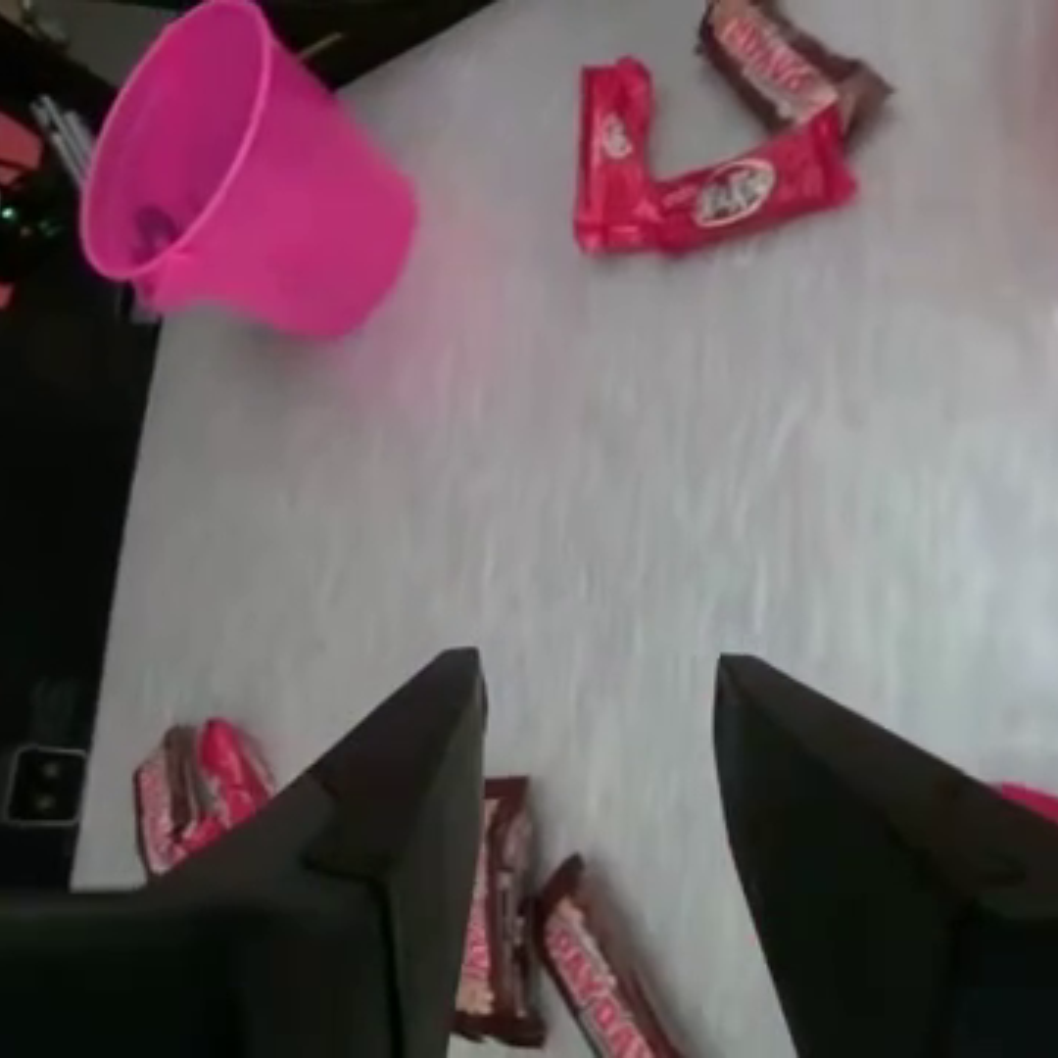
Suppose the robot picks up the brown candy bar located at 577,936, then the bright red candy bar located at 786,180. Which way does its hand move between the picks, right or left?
Right.
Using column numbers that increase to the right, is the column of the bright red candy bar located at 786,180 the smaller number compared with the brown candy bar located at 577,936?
No.
